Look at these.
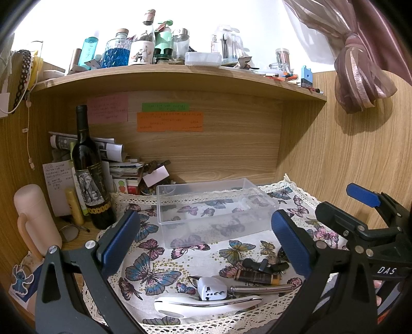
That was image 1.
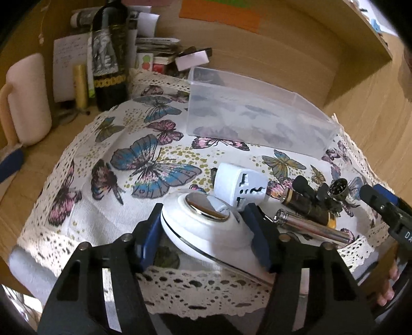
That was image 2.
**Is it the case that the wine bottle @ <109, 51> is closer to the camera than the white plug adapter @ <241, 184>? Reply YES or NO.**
NO.

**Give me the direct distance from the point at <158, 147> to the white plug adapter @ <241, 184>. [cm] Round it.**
11 cm.

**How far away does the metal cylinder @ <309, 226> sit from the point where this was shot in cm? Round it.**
12 cm.

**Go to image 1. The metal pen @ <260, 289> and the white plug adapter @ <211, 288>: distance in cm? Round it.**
8 cm.

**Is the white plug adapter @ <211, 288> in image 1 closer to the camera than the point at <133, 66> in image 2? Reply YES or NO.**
YES.

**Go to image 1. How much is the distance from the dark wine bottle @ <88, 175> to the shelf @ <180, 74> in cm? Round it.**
27 cm.

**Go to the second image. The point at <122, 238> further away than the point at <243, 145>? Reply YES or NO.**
NO.

